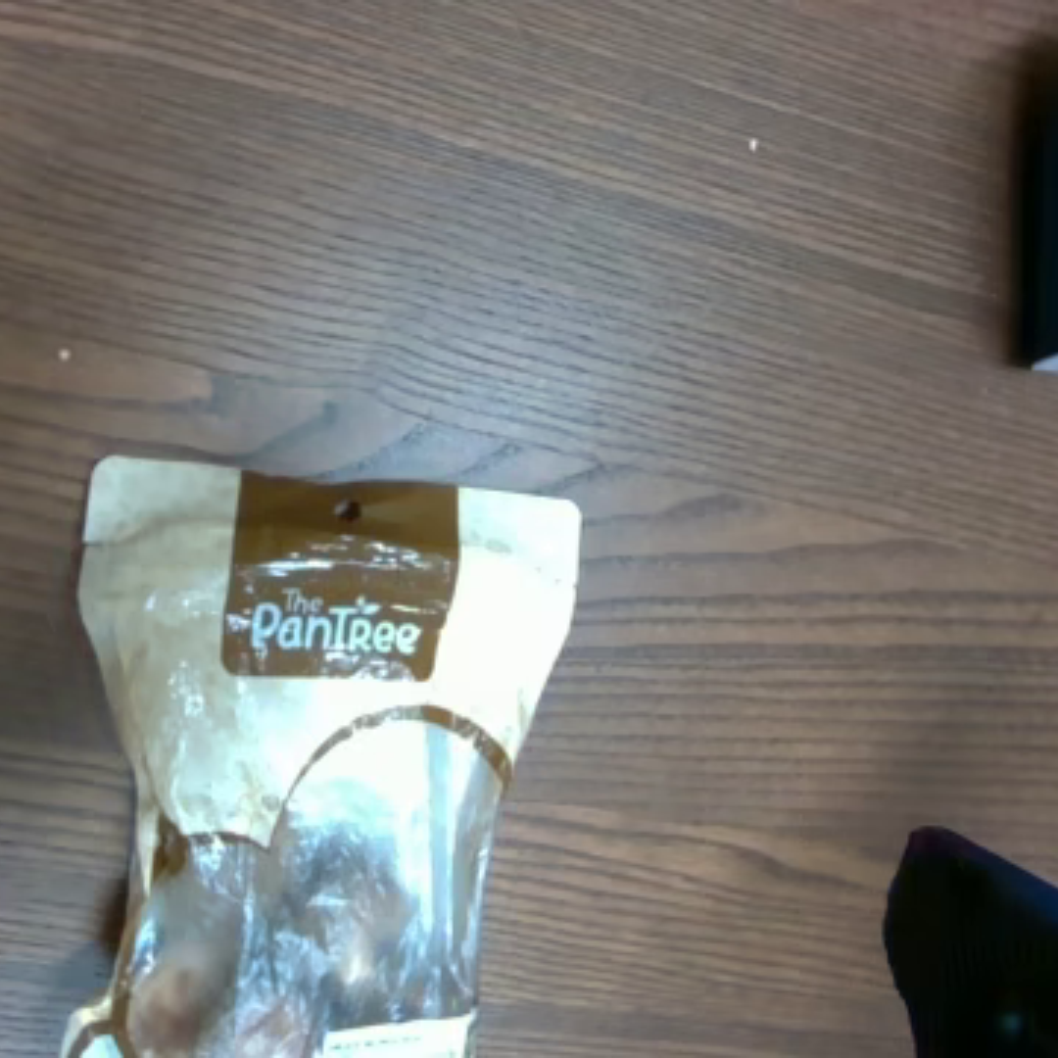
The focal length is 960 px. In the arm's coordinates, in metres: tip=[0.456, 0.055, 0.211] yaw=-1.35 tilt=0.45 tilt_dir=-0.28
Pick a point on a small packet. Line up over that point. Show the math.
Small packet: at (327, 621)
Spot straight below the gripper: (273, 603)
Error right in the image ≈ 0.017 m
Error up in the image ≈ -0.006 m
Image right, in the arm's axes = (cos(yaw), sin(yaw)) = (cos(-1.35), sin(-1.35)) = (0.219, -0.976)
Image up, in the arm's axes = (-sin(yaw), cos(yaw)) = (0.976, 0.219)
Move = error right × image right + error up × image up = 0.017 × (0.219, -0.976) + (-0.006) × (0.976, 0.219) = (-0.002, -0.018) m
Target = tip + move = (0.456, 0.055) + (-0.002, -0.018) = (0.454, 0.037) m
Distance to move = √((-0.002)² + (-0.018)²) = 0.018 m
Already lined up (within 0.02 m)? 0.018 < 0.02, so yes
